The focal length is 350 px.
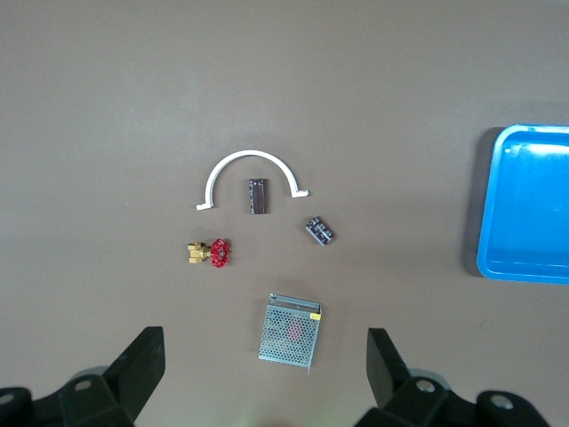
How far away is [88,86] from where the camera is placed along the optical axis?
61.5 cm

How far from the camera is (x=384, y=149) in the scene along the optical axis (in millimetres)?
602

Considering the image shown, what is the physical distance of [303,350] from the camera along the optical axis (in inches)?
24.90

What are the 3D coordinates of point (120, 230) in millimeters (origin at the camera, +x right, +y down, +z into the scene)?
(-320, 26, 658)

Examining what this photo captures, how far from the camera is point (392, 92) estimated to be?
23.02 inches

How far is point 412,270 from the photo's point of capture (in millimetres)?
635

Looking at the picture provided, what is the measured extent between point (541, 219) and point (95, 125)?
0.818 meters

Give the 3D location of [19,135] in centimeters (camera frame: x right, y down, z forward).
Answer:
(-50.1, -15.3, 63.8)

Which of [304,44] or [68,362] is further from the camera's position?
[68,362]

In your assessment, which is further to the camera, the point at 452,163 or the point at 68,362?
the point at 68,362

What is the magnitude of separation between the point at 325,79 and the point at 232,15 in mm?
192

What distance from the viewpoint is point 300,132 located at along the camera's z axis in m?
0.606

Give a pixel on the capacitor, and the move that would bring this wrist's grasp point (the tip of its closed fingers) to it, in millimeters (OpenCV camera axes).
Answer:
(258, 197), offset (-40, -98, 440)

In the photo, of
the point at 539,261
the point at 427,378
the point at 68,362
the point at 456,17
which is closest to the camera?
the point at 427,378

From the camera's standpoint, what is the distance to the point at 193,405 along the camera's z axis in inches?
28.07

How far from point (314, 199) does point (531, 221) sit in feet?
1.263

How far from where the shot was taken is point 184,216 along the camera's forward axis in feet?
2.116

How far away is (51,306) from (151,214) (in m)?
0.295
